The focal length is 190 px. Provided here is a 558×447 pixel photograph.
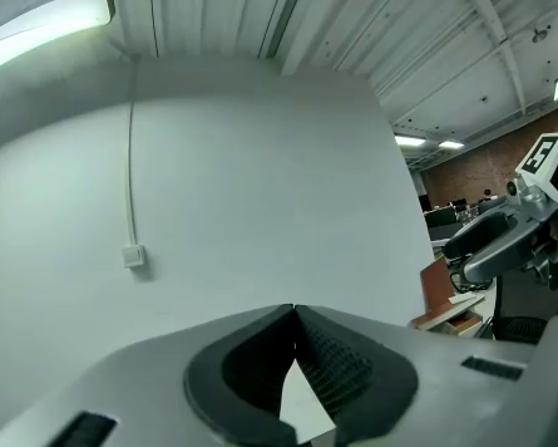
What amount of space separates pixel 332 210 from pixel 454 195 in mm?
6538

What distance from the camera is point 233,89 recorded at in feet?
3.688

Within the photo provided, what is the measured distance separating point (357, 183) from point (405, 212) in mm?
567

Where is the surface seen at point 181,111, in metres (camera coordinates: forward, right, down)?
(0.992, -0.609, -0.674)

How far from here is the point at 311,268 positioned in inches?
42.03

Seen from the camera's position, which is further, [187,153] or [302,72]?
[302,72]

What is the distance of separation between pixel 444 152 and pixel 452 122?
6.718ft

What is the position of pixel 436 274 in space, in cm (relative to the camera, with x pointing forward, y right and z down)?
(142.4, 147.7, 50.4)

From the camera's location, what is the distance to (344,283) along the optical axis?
1.117 m

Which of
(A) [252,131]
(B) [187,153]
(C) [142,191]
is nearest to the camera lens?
(C) [142,191]

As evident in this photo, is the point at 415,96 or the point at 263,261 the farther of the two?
the point at 415,96

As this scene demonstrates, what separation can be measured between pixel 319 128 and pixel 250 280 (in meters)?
1.131

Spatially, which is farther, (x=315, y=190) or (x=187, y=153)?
(x=315, y=190)

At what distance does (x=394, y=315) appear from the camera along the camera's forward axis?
3.948 feet

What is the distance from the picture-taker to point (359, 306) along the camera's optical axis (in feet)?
3.680

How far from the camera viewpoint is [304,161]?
118.2 cm

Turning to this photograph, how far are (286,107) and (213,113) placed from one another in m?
0.515

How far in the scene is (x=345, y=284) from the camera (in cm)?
111.9

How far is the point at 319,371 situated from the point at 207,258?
0.921m

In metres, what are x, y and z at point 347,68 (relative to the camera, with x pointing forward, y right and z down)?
(1.518, 0.681, -1.593)

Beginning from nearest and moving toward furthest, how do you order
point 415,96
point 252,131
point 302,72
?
point 252,131, point 302,72, point 415,96

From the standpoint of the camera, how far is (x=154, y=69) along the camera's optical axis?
0.976m

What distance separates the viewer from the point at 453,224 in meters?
2.735
